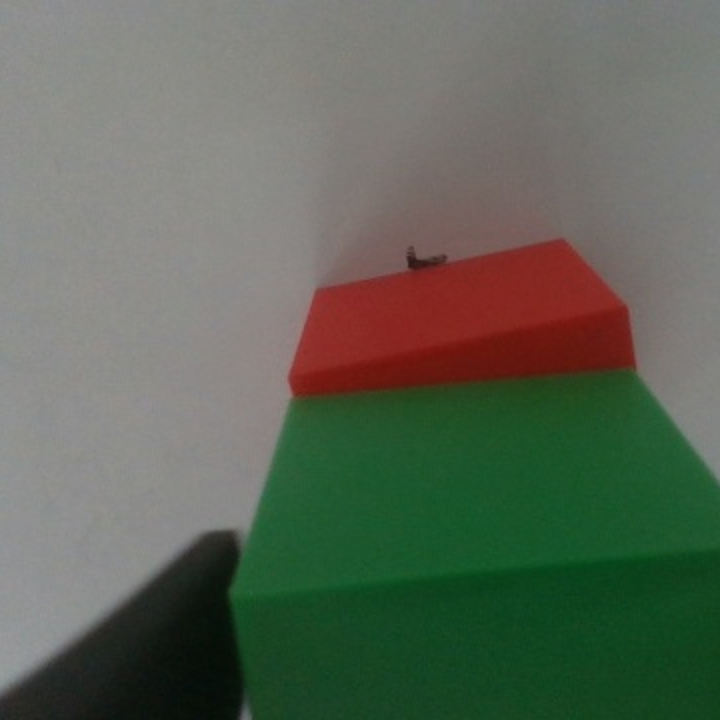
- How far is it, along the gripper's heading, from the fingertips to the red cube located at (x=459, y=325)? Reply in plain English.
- Along the gripper's pointing direction, the red cube located at (x=459, y=325) lies ahead of the fingertips by 1.0 in.
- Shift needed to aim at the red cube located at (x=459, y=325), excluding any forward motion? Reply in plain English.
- You point straight at the red cube located at (x=459, y=325) after moving 0.2 in to the left and 1.0 in up.
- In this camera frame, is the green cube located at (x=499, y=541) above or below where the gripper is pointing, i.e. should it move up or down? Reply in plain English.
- In the camera picture, the vertical way to aim at the green cube located at (x=499, y=541) is up.
